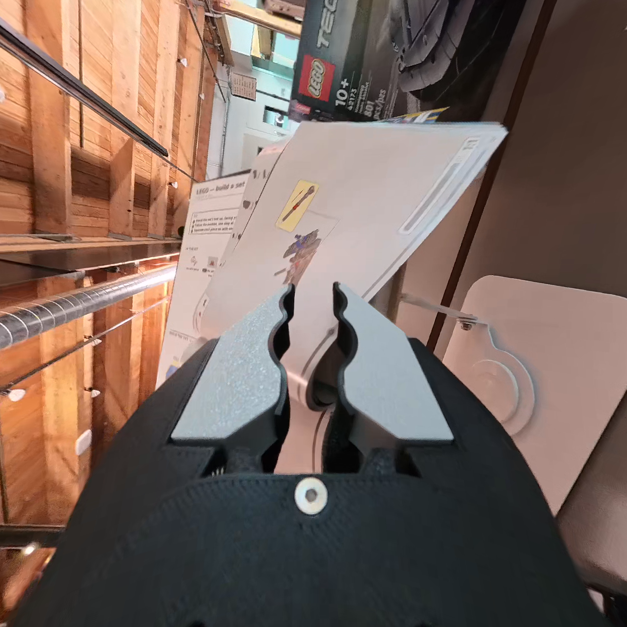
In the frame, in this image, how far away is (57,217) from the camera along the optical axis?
272.9 cm

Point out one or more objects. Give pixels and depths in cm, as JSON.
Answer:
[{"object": "white instruction booklet", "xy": [366, 204], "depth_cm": 19.6}]

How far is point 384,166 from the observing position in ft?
0.65

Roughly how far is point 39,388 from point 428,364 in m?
4.59

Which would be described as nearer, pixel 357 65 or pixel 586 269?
pixel 586 269

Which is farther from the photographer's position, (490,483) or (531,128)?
(531,128)

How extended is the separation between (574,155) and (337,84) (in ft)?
0.88

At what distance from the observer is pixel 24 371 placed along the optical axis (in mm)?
2884

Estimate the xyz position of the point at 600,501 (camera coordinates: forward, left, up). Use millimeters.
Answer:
(181, -197, -129)

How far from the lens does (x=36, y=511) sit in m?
3.43

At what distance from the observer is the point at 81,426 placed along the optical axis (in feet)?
11.41

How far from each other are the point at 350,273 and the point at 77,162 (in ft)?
14.60

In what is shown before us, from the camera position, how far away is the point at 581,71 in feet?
0.80

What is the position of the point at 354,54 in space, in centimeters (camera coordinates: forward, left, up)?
(32.2, -5.1, 31.8)

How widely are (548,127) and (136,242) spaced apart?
4.88 m

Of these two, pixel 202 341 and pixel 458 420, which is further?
pixel 202 341

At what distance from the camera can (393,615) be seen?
37 mm

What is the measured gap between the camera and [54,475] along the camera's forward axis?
3503 mm
